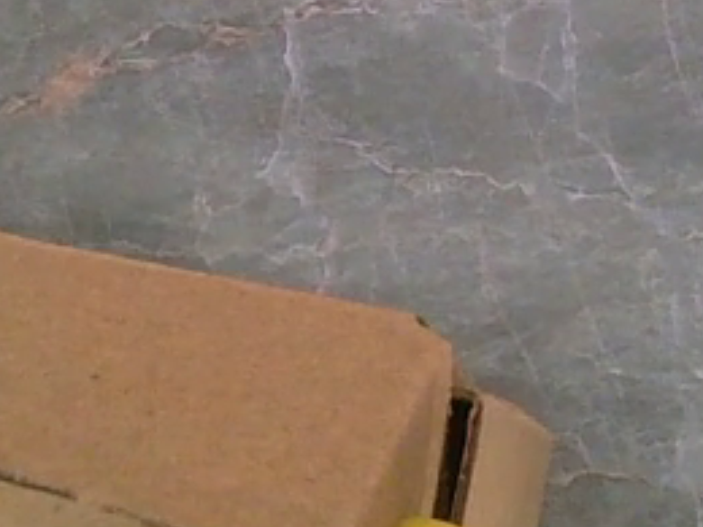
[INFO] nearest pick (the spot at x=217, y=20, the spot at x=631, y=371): the spot at x=631, y=371
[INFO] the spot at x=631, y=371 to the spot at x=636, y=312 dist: 1.3cm
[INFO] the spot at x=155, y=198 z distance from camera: 26.9cm
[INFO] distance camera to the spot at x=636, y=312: 23.8cm
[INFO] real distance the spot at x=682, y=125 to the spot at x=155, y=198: 13.0cm
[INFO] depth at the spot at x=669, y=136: 24.2cm
